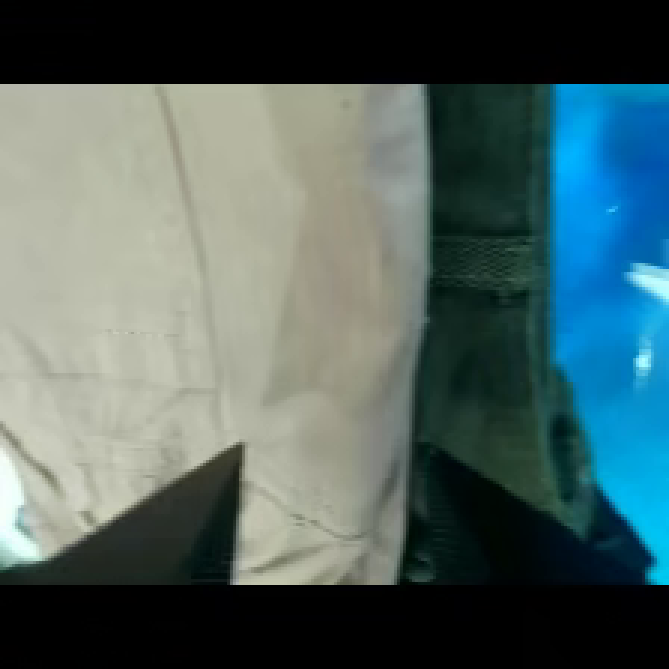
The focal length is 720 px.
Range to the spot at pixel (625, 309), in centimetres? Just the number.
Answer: 19.7
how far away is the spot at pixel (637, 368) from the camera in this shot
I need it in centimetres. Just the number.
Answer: 20.4
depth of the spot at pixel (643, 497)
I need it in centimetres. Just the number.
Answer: 22.0
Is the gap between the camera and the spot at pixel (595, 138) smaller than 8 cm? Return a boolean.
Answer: False
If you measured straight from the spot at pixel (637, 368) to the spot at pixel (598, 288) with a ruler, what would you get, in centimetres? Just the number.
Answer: 2.7
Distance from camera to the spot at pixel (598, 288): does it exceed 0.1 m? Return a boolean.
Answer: True
